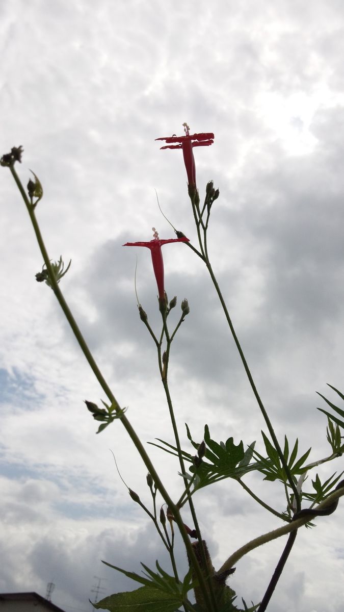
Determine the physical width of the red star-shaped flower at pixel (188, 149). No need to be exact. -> 3 cm
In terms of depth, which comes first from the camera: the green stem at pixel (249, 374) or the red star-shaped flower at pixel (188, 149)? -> the green stem
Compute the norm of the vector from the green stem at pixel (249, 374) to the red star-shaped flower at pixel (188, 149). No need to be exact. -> 16 cm
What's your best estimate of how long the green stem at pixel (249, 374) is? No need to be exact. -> 13 cm
